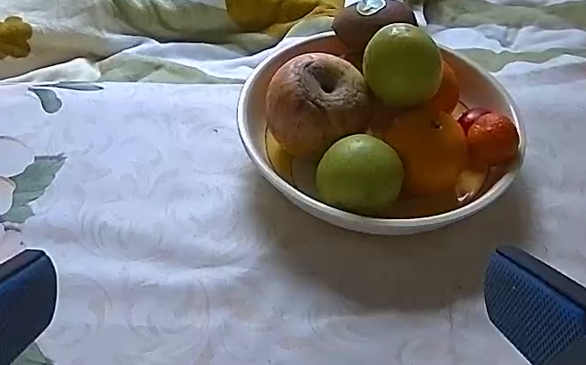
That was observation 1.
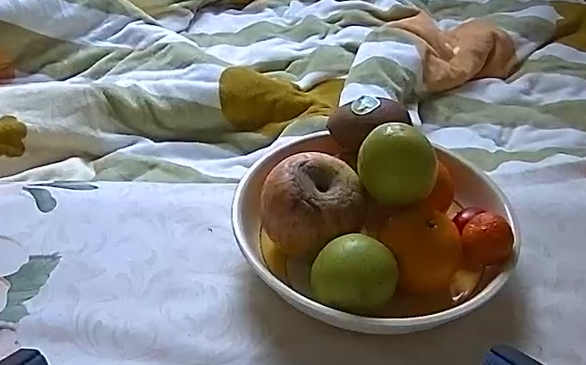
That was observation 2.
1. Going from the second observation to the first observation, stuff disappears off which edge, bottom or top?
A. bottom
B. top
B
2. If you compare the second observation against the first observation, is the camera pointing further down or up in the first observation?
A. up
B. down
B
